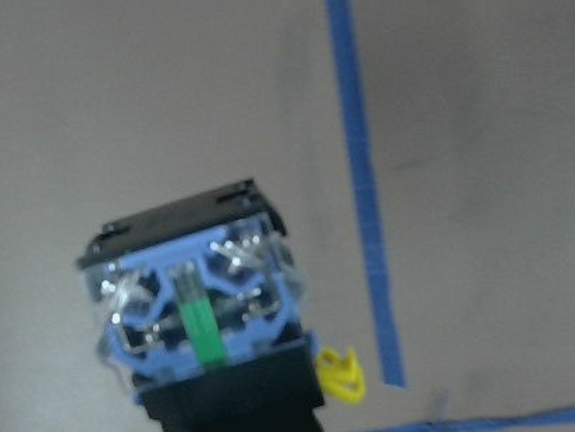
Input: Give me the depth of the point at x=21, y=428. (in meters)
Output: 0.293
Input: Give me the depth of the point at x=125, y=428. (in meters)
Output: 0.296
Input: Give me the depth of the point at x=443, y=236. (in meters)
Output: 0.294
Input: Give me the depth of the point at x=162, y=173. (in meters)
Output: 0.284
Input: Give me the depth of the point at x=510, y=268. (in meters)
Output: 0.297
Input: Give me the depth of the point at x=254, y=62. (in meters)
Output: 0.281
